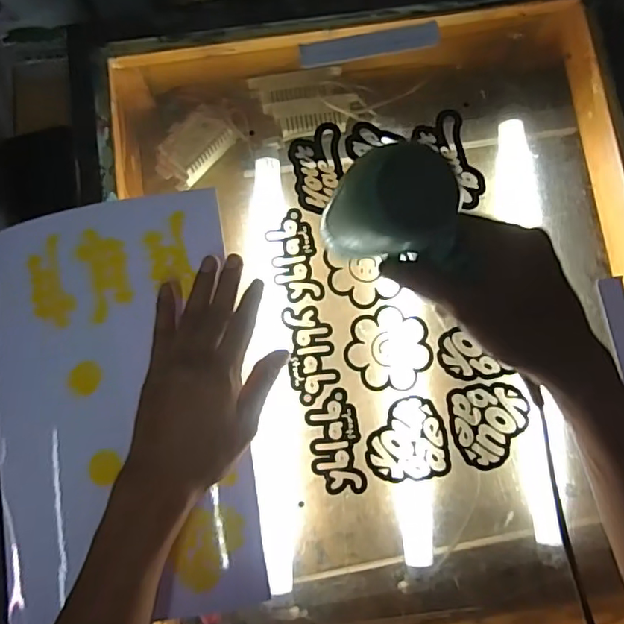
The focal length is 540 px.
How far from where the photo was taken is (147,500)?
362 millimetres

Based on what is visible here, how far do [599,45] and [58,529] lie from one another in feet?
2.294

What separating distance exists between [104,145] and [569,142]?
486 mm

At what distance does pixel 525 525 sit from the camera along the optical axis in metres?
0.513

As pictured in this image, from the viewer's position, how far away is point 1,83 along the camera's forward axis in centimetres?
62.1

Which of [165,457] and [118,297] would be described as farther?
[118,297]

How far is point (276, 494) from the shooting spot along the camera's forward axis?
509mm

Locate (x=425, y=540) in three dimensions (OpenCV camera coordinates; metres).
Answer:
(0.107, 0.212, 0.508)

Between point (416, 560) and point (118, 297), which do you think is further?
point (416, 560)

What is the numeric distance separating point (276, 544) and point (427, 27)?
0.490m

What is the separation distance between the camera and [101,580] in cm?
34.6

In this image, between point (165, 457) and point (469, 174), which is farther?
point (469, 174)

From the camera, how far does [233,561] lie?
41.9 centimetres

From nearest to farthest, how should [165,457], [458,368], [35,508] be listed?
[165,457]
[458,368]
[35,508]

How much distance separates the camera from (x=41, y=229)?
0.467m

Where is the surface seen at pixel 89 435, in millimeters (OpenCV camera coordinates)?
(-236, 131, 587)

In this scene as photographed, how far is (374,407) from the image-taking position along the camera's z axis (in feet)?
1.429

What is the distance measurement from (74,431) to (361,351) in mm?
333

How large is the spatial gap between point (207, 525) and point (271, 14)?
438 mm

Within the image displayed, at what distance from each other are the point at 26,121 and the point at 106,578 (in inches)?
21.08

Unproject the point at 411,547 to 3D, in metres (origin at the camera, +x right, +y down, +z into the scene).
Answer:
(0.094, 0.219, 0.509)

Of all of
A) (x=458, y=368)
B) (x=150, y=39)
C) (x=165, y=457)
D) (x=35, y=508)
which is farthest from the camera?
(x=35, y=508)

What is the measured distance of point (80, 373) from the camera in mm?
436
